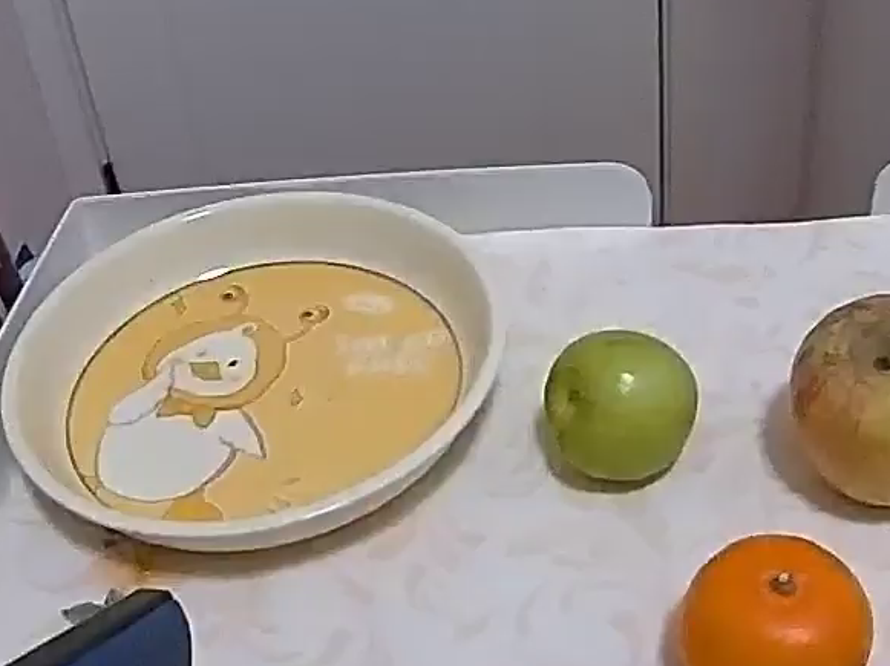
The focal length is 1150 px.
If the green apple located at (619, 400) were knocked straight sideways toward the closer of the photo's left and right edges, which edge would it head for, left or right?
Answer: Right.
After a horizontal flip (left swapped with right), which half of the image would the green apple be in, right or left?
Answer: Left.
